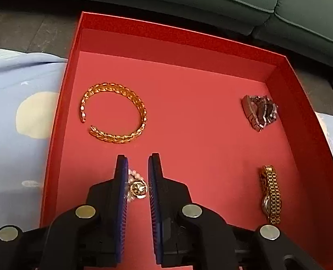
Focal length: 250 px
Of the silver watch near x=260, y=111 and the gold watch near x=270, y=194, the shallower in depth is the gold watch.
Of the point at x=237, y=213 and the point at x=147, y=65, the shallower in depth is the point at x=237, y=213.
Of the point at x=292, y=198 and the point at x=233, y=57, the shallower in depth is the point at x=292, y=198.
With the point at x=143, y=108 set to zero depth, the point at x=175, y=68 sits at 50 mm.
The red tray near x=308, y=108 has a depth from the camera of 237 mm.
